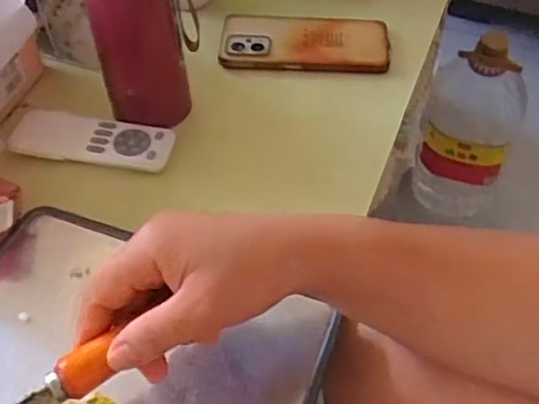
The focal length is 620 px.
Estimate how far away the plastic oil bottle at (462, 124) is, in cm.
100.4
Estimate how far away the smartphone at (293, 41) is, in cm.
61.3
